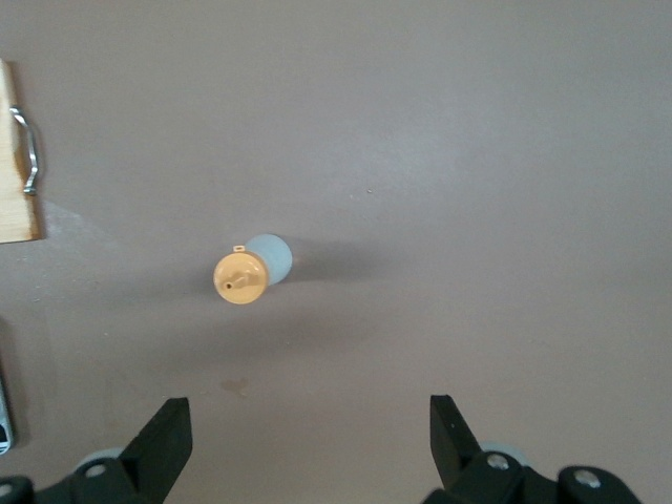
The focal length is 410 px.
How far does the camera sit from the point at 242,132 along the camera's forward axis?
1.806 ft

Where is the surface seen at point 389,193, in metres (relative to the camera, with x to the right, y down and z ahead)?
(0.069, -0.082, 0.559)

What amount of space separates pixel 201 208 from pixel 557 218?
0.494 meters

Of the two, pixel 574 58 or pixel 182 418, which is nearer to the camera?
pixel 182 418

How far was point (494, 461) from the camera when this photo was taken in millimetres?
104

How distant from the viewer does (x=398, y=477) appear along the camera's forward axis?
605 millimetres

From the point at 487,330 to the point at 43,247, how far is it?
0.642m

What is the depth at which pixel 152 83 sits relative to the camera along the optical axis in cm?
54.4

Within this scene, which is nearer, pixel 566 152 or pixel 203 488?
pixel 566 152

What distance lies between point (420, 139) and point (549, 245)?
0.234 m

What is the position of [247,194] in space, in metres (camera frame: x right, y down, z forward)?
(-0.125, -0.081, 0.560)

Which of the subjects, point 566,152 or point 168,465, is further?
point 566,152

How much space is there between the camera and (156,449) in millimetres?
120

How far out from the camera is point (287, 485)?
0.607 m

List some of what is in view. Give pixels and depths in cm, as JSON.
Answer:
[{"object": "orange nozzle cap", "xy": [250, 271], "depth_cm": 41.0}]

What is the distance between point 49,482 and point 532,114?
0.879m

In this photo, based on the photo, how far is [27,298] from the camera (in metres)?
0.577

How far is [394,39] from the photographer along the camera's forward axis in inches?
21.10
